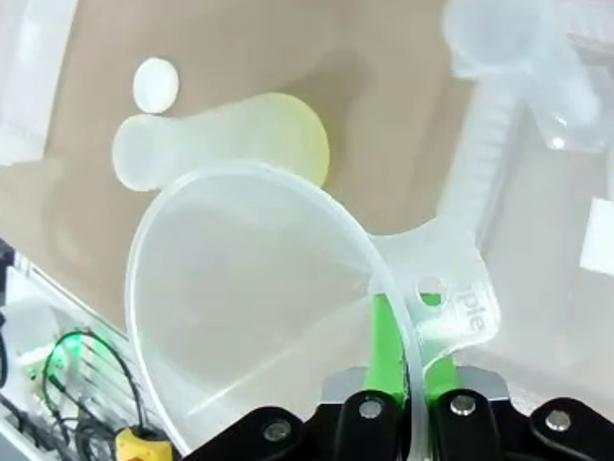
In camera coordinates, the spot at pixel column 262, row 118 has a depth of 43.1cm.
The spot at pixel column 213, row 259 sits 18.4cm from the camera.
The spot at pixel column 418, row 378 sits 11.9cm from the camera.
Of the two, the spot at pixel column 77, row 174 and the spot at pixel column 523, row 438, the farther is the spot at pixel column 77, row 174.
